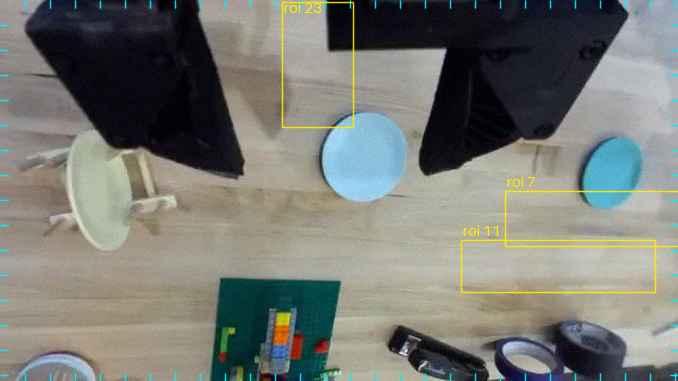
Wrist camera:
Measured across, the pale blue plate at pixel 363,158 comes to 117 millimeters.
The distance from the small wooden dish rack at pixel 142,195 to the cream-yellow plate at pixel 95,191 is 78 millimeters.
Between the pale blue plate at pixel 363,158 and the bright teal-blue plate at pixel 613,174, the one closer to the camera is the pale blue plate.
